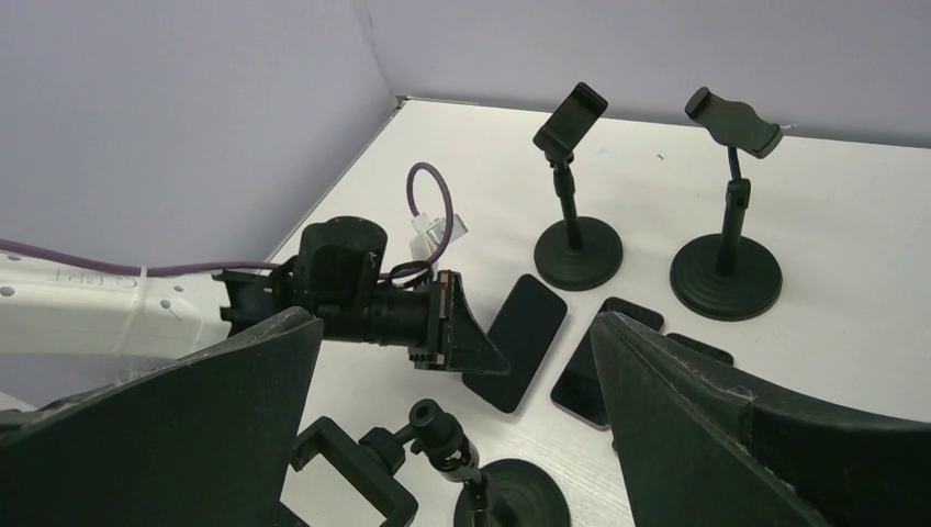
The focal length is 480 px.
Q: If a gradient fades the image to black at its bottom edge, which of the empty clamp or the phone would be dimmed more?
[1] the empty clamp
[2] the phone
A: 1
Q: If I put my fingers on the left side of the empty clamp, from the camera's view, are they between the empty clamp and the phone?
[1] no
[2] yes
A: 1
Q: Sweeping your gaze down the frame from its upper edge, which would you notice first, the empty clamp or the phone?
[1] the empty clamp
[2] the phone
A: 2
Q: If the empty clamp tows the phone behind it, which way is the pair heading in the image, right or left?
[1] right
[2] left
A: 2
